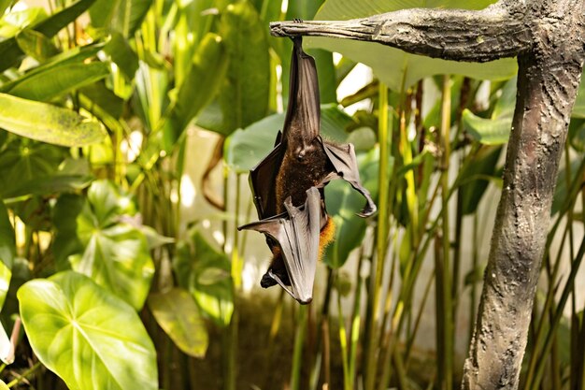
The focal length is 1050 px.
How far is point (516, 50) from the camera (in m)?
1.26
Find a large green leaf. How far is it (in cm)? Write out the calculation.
Location: (112, 244)
Edge pixels: (92, 183), (135, 308)
Span in the image = sqrt((135 - 92)**2 + (308 - 183)**2) = 132 px
Actual span ~ 25.8 cm
Distance from the camera = focal length * actual span / span in the image = 1050 * 25.8 / 132 = 205.2 cm
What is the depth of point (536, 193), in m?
1.29
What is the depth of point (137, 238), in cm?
207.7
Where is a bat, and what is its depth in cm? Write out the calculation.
Location: (300, 186)
Edge pixels: (292, 296), (300, 38)
Span in the image = sqrt((300 - 292)**2 + (296 - 38)**2) = 258 px
Actual span ~ 31.5 cm
Distance from the camera = focal length * actual span / span in the image = 1050 * 31.5 / 258 = 128.2 cm
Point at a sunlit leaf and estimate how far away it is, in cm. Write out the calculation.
Location: (266, 136)
Edge pixels: (224, 153), (350, 117)
Span in the image = sqrt((350 - 224)**2 + (153 - 117)**2) = 131 px
Actual span ~ 22.8 cm
Distance from the camera = focal length * actual span / span in the image = 1050 * 22.8 / 131 = 182.7 cm
